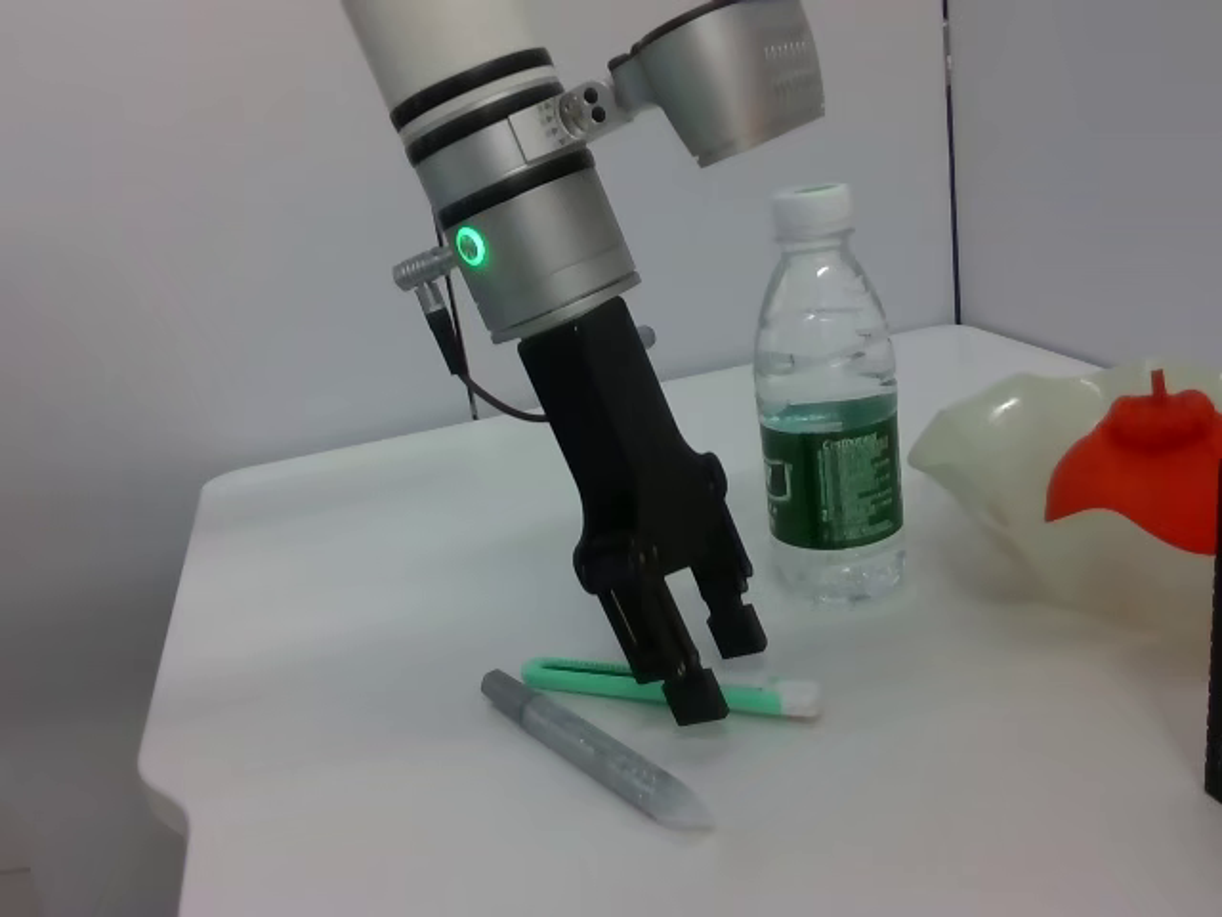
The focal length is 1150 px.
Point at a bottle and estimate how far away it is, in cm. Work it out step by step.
Pixel: (825, 358)
Opposite edges: (810, 189), (842, 600)
Apparent size = √((842 - 810)² + (600 - 189)²) = 412 px
Actual size ≈ 17.6 cm
Depth = focal length × actual size / apparent size = 1150 × 17.6 / 412 = 49.1 cm
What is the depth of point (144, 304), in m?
0.792
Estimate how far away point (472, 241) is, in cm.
36.9
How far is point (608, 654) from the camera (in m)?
0.497
